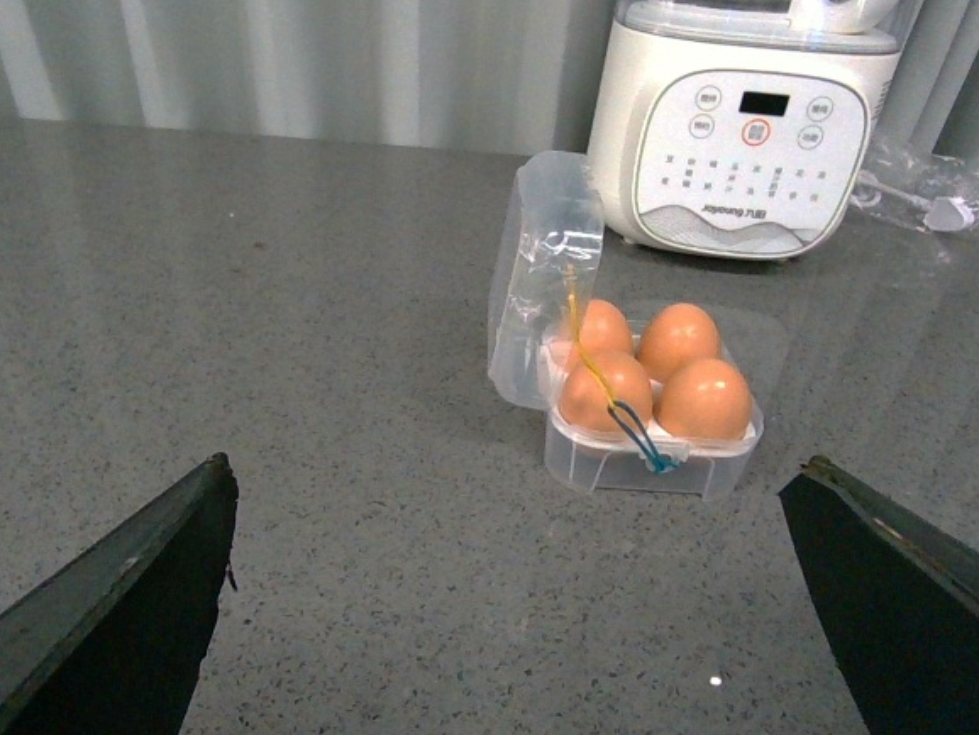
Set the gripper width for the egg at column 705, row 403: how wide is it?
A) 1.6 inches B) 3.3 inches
A
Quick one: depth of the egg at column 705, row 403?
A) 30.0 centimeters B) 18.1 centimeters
A
